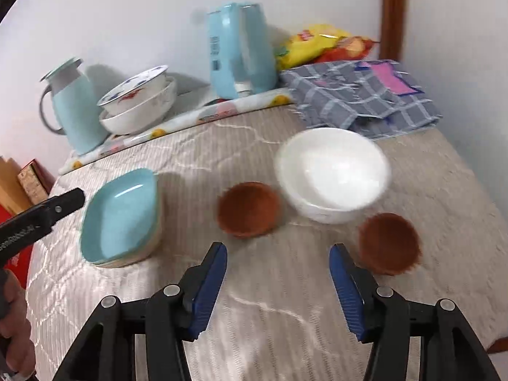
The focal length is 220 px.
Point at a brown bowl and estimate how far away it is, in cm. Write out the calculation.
Location: (248, 211)
Opposite edges: (217, 209), (279, 209)
Size in pixels = 279 - 217 = 62 px
Real size ≈ 7.0 cm
Depth = focal length * real size / size in pixels = 220 * 7.0 / 62 = 24.8 cm
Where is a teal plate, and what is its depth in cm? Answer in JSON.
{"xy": [119, 225], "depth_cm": 26.0}
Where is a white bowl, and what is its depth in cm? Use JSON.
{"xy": [135, 120], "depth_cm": 35.3}
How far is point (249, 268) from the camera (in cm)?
22.9
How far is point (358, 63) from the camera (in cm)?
36.4
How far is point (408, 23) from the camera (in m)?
0.408
